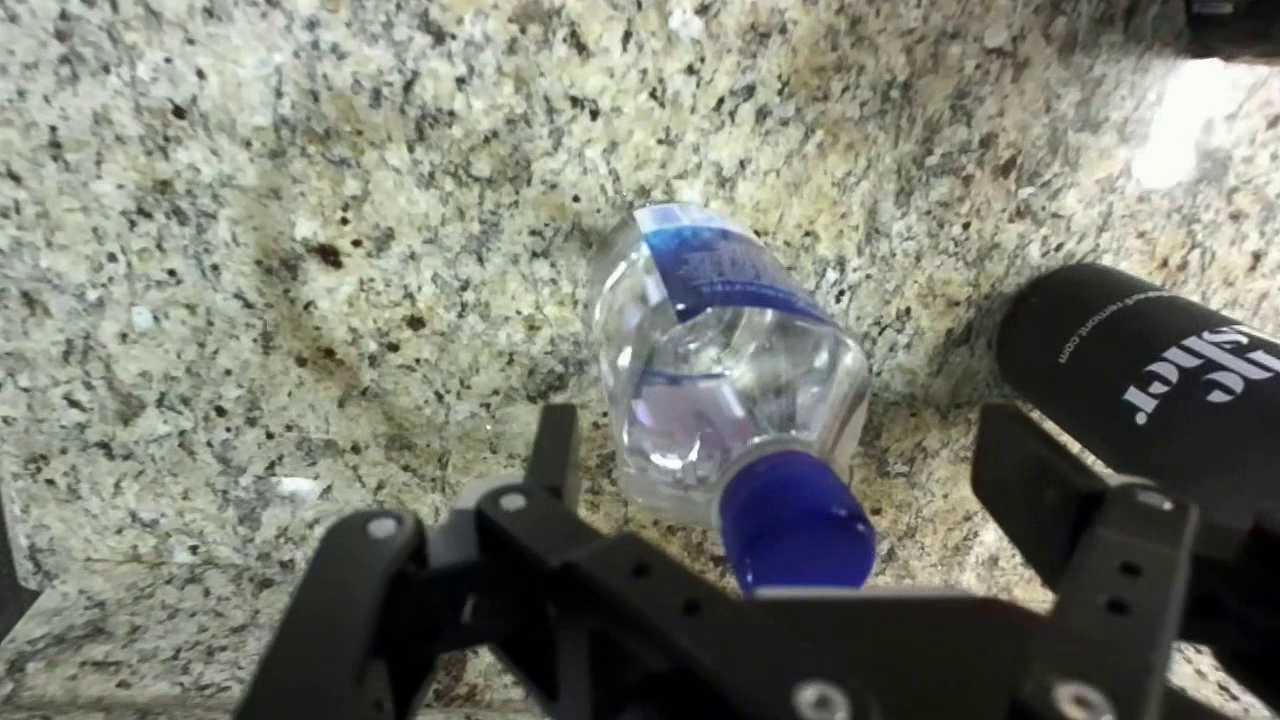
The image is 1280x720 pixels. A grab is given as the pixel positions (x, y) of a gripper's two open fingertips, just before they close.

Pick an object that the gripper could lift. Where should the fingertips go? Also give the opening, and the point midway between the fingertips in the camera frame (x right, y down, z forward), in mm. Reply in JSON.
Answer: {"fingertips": [[608, 501], [919, 439]], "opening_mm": 74, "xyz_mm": [28, 25, 169]}

